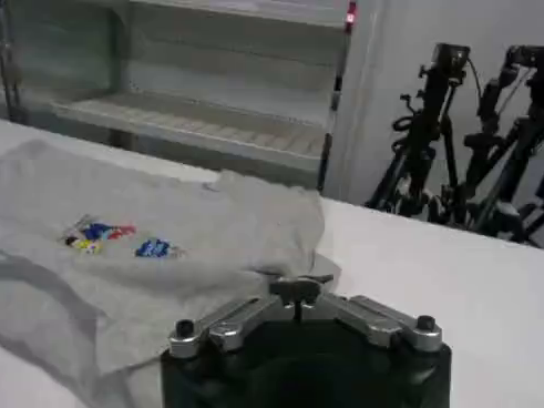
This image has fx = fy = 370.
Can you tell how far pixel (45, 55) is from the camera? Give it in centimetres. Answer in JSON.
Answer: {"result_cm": 118}
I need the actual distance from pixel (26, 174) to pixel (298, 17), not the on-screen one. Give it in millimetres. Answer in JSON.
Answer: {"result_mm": 683}
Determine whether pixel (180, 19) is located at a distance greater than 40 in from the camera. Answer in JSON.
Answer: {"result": true}
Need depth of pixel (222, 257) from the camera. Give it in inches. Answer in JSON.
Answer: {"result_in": 17}
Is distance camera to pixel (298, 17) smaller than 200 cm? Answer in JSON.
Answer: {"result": true}
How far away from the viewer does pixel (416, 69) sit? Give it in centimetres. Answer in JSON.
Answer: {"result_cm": 130}
